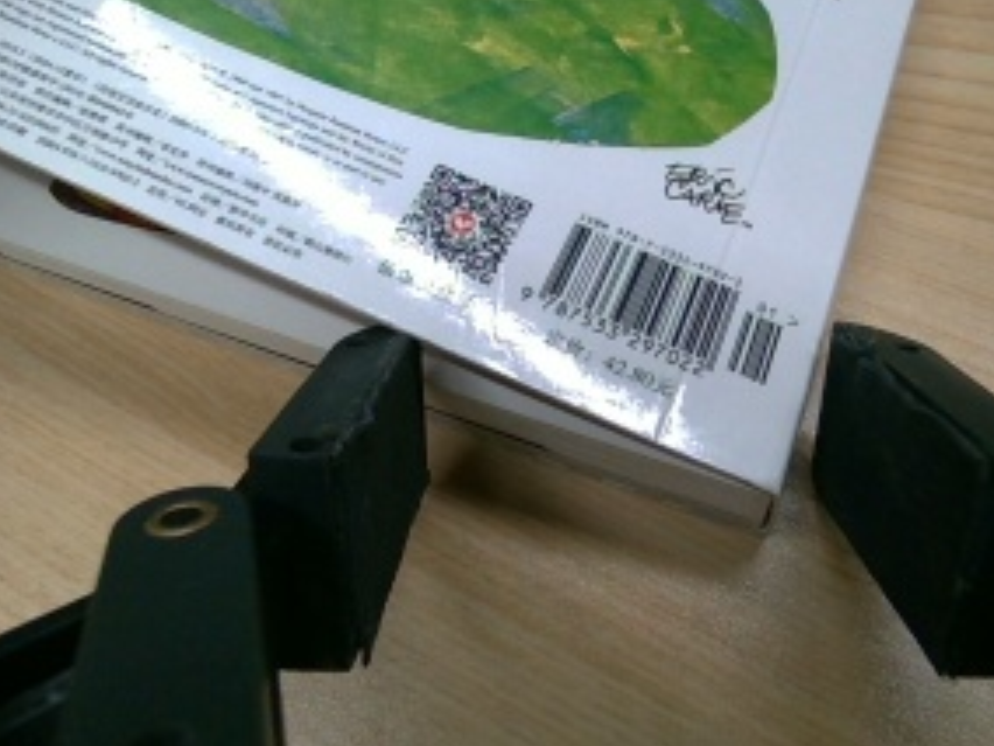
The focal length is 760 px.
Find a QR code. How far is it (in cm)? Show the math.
Pixel: (463, 218)
Edge pixels: (418, 196), (507, 244)
Size in the image = √((507 - 418)² + (244 - 196)²) = 101 px
True size ≈ 1.4 cm
Depth = focal length × true size / size in the image = 760 × 1.4 / 101 = 10.5 cm
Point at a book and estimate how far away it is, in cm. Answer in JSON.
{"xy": [519, 134], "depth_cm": 11.0}
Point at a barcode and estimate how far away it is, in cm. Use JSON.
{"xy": [656, 299], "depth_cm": 10.1}
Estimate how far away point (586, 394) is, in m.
0.10
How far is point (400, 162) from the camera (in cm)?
10.7
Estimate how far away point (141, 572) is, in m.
0.06
